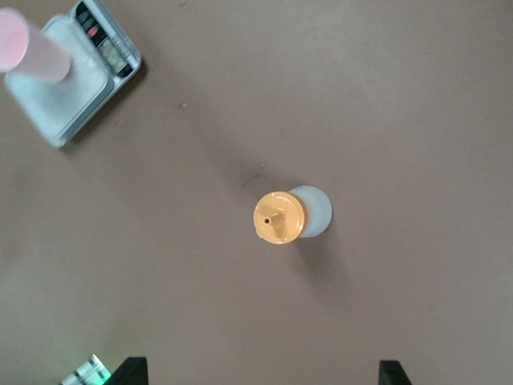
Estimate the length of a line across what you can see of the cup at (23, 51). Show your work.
Actual size ≈ 6.9 cm
Edge pixels: (6, 72), (40, 31)
Size in the image = √((40 - 6)² + (72 - 31)²) = 53 px
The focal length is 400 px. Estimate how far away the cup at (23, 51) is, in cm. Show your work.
Distance from the camera = focal length × actual size / size in the image = 400 × 6.9 / 53 = 52.1 cm
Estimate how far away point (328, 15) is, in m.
0.526
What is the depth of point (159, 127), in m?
0.594
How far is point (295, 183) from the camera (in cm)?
54.8
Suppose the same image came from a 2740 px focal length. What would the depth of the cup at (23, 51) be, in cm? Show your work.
Distance from the camera = focal length × actual size / size in the image = 2740 × 6.9 / 53 = 356.7 cm
